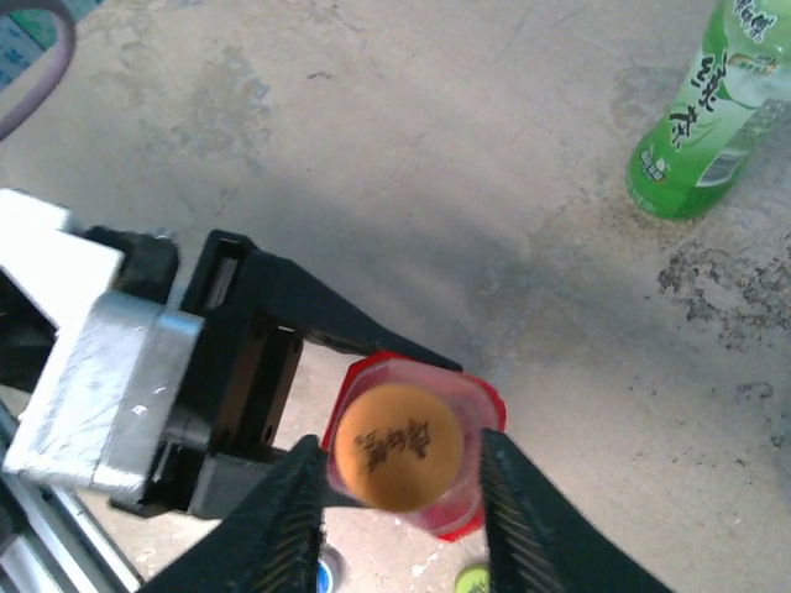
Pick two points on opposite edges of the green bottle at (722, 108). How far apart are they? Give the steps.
True size ≈ 4.9 cm
Endpoints: (683, 86), (766, 133)
Apparent size = √((766 − 683)² + (133 − 86)²) = 95 px
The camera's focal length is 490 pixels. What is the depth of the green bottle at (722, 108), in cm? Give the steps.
Distance from the camera = focal length × true size ÷ apparent size = 490 × 4.9 ÷ 95 = 25.3 cm
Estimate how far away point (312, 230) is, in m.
0.382
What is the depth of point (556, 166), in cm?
37.2
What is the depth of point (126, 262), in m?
0.114
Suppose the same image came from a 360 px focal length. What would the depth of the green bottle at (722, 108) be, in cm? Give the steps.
Distance from the camera = focal length × true size ÷ apparent size = 360 × 4.9 ÷ 95 = 18.6 cm
